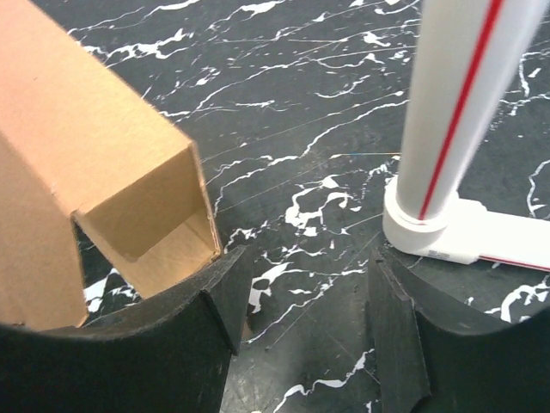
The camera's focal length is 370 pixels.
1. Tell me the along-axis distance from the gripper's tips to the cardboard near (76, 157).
The cardboard near (76, 157): 2.6cm.
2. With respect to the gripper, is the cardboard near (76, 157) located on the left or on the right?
The cardboard near (76, 157)? left.
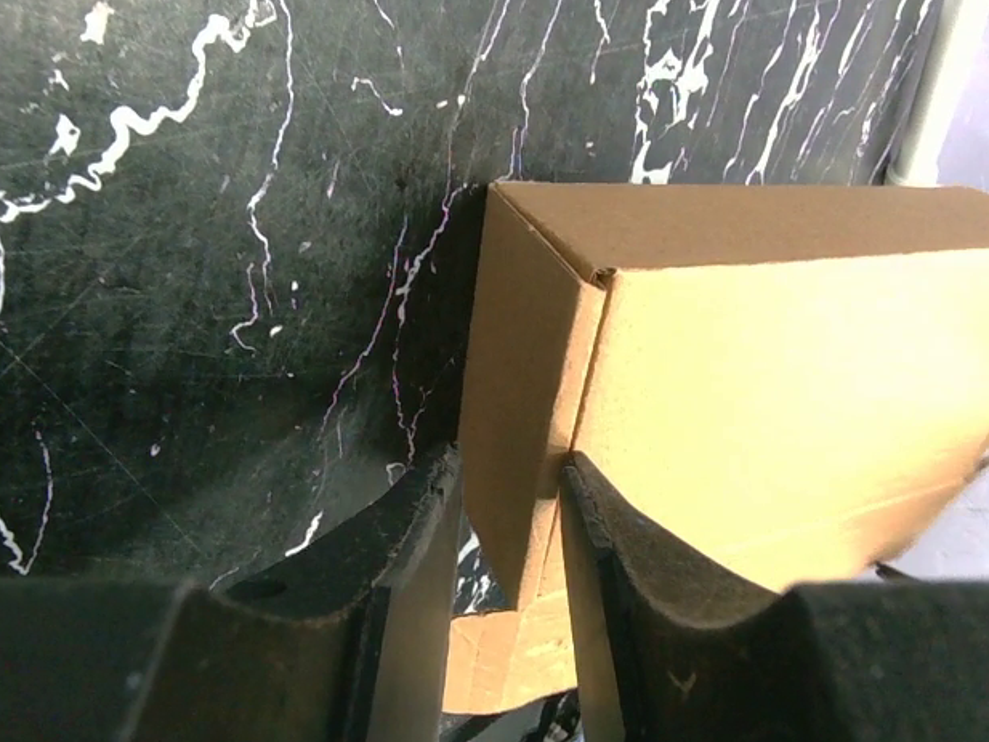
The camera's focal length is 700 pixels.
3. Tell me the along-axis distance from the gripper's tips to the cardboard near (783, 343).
The cardboard near (783, 343): 2.3cm.
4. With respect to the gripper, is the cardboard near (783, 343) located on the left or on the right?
The cardboard near (783, 343)? right.
